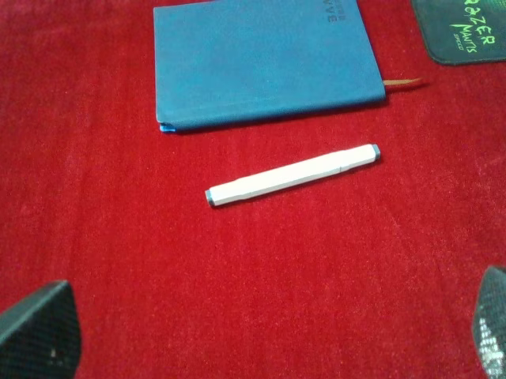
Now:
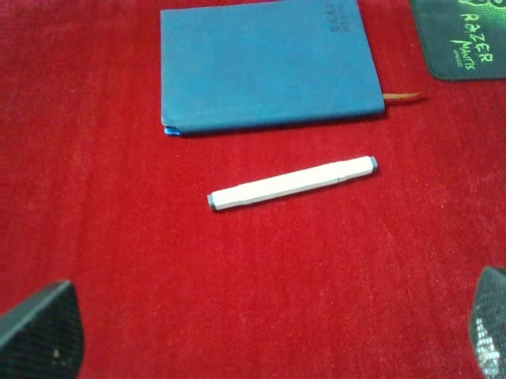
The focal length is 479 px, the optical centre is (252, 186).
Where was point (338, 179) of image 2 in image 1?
[340, 169]
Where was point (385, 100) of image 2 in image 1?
[385, 87]
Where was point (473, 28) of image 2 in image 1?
[473, 11]
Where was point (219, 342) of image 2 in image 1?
[221, 341]
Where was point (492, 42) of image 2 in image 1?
[494, 24]
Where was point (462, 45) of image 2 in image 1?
[462, 28]
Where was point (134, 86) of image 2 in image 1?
[128, 85]
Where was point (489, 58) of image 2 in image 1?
[491, 41]
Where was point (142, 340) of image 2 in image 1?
[141, 343]
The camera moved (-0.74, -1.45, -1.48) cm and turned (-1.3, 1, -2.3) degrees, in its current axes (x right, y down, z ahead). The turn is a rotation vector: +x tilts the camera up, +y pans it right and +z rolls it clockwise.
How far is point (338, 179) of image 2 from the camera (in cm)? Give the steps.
In image 1: (340, 169)
Lens distortion: small
Without the rotation = (340, 169) rotated by (1.3, -1, 2.3) degrees = (332, 162)
Parallax in y = 162 − 179 = -17 px
Pixels from centre = 162 − 186 = -24 px
Depth = (focal length × move down − pixels from centre × move ahead) ÷ parallax = (479 × (-1.45) − (-24) × (-1.48)) ÷ (-17) = (-694.55 − 35.52) ÷ (-17) = -730.07 ÷ (-17) = 42.9 cm
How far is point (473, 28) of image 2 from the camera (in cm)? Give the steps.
In image 1: (473, 11)
Lens distortion: small
Without the rotation = (473, 11) rotated by (1.3, -1, 2.3) degrees = (472, 9)
Parallax in y = 9 − 28 = -19 px
Pixels from centre = 9 − 186 = -177 px
Depth = (focal length × move down − pixels from centre × move ahead) ÷ parallax = (479 × (-1.45) − (-177) × (-1.48)) ÷ (-19) = (-694.55 − 261.96) ÷ (-19) = -956.51 ÷ (-19) = 50.3 cm
